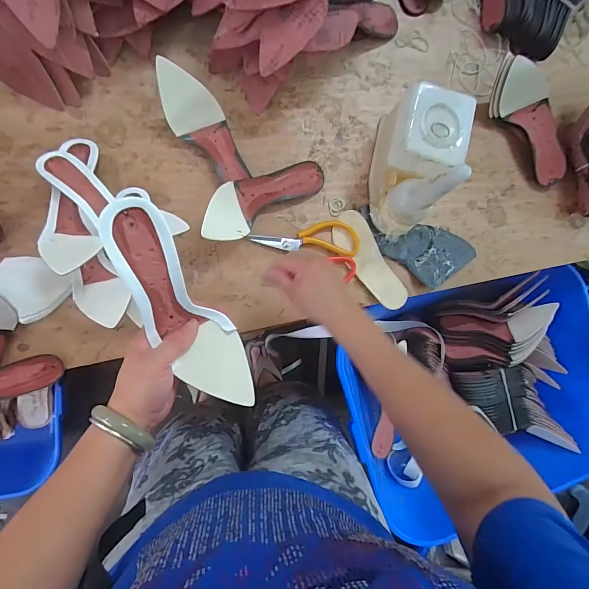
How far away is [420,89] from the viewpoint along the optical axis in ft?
1.702

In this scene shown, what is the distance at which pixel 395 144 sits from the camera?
1.778ft

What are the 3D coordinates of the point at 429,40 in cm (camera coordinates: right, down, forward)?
(24.5, -46.0, 64.9)

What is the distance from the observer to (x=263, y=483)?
0.427 metres

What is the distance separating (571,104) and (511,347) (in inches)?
19.87

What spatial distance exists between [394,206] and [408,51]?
1.013 ft

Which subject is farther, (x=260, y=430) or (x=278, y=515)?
(x=260, y=430)

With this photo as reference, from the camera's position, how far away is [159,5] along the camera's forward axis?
0.509 meters

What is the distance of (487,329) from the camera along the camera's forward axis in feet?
2.708

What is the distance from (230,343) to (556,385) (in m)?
0.848

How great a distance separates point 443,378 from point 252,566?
2.303ft

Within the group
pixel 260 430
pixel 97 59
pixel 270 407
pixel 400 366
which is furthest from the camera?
pixel 270 407

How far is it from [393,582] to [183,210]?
53.0 cm

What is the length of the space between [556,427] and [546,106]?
2.349 feet

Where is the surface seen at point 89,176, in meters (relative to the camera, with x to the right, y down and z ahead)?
(-0.301, -0.173, 0.524)

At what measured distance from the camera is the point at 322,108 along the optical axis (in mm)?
622

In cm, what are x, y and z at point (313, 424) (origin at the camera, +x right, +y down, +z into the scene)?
(3.8, 26.4, 72.6)

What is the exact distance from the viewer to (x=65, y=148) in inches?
21.26

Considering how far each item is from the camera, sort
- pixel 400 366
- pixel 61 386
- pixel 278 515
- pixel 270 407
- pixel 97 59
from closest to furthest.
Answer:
pixel 278 515, pixel 400 366, pixel 97 59, pixel 270 407, pixel 61 386

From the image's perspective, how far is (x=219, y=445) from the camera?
28.07 inches

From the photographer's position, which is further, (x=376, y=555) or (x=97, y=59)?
(x=97, y=59)

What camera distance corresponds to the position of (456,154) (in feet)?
1.721

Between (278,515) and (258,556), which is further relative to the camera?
(278,515)
